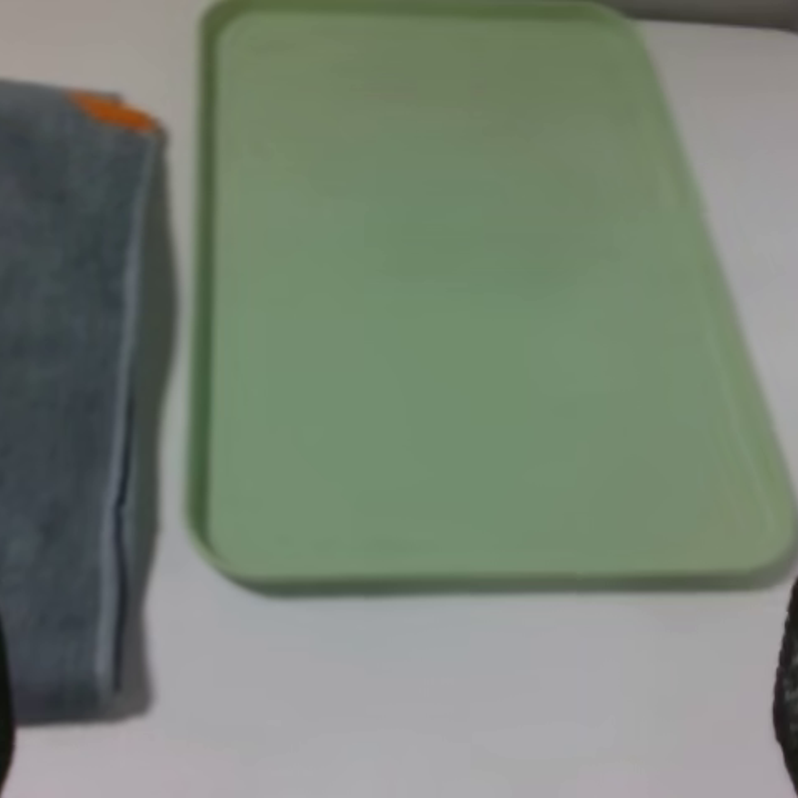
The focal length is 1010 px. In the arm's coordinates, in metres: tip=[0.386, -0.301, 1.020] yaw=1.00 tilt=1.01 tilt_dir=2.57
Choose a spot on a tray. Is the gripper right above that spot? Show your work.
Tray: at (464, 572)
Going straight down, the gripper lands: below the image
Gap right in the image ≈ 0.049 m
Gap up in the image ≈ 0.141 m
Image right, in the arm's axes = (cos(yaw), sin(yaw)) = (cos(1.00), sin(1.00)) = (0.540, 0.841)
Image up, in the arm's axes = (-sin(yaw), cos(yaw)) = (-0.841, 0.540)
Move = gap right * image right + gap up * image up = 0.049 * (0.540, 0.841) + 0.141 * (-0.841, 0.540) = (-0.092, 0.117) m
New position = tip + move = (0.386, -0.301) + (-0.092, 0.117) = (0.294, -0.184) m
Distance to move = sqrt((-0.092)^2 + 0.117^2) = 0.149 m
Lined up (within 0.02 m)? 0.149 >= 0.02, so no
